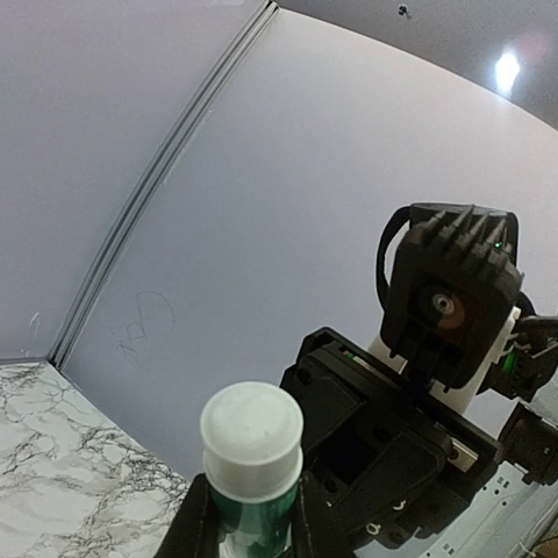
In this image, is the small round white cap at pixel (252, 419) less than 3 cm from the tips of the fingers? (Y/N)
N

